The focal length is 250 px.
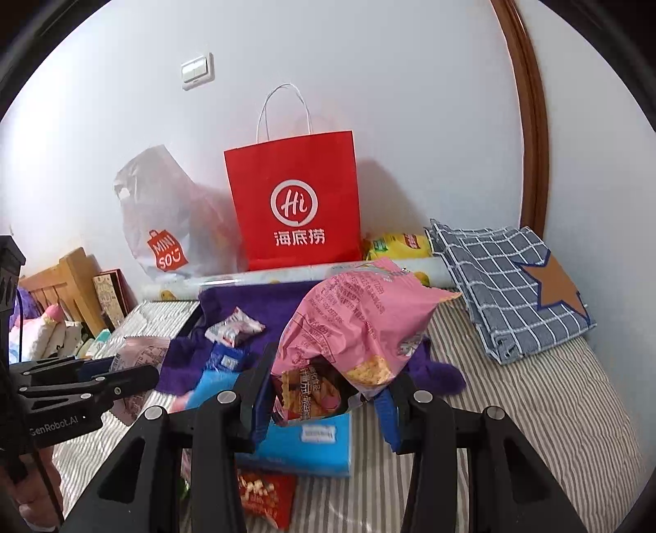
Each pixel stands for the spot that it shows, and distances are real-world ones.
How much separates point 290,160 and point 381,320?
1.229 ft

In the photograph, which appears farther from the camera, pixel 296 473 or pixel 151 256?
pixel 151 256

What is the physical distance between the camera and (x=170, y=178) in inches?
14.87

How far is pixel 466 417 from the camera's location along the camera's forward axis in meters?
0.07

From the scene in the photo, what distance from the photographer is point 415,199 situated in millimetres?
520

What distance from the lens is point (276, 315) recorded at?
395mm

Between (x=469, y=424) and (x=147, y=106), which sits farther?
(x=147, y=106)

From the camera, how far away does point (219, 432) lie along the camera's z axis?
0.06 metres

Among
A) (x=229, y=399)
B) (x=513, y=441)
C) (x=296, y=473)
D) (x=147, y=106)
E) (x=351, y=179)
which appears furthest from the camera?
(x=147, y=106)

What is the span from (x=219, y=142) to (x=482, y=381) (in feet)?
2.17

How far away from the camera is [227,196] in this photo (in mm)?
541

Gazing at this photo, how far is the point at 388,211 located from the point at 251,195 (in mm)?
301

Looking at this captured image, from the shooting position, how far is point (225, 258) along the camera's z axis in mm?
483

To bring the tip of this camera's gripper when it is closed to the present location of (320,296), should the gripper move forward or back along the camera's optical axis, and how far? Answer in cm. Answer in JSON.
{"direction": "back", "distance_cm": 3.1}

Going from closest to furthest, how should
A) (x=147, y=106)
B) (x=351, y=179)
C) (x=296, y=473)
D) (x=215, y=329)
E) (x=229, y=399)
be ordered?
(x=229, y=399)
(x=296, y=473)
(x=215, y=329)
(x=351, y=179)
(x=147, y=106)

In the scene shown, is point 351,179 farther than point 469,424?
Yes

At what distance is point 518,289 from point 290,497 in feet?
1.40

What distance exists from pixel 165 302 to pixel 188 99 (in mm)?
488

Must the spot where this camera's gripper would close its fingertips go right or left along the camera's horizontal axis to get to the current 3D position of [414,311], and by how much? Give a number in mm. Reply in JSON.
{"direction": "right", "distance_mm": 29}

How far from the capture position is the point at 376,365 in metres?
0.08

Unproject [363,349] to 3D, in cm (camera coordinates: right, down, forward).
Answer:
(1.3, 2.1, 8.1)

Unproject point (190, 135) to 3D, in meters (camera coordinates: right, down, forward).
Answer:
(-0.321, -0.362, 0.466)

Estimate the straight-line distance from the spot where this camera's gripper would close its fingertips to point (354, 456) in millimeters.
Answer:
143

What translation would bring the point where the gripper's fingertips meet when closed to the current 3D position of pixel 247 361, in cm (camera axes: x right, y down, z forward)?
(-9.8, 6.1, 17.3)

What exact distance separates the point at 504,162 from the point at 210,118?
0.71 metres

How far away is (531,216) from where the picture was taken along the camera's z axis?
46.1cm

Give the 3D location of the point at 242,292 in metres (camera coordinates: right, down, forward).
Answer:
(-0.142, 0.012, 0.425)
